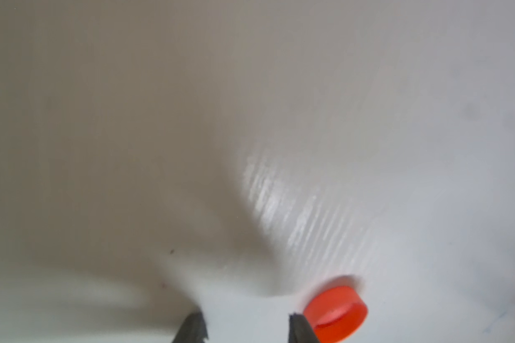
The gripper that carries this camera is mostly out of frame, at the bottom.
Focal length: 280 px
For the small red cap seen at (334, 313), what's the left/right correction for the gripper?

Looks like 36 mm right.

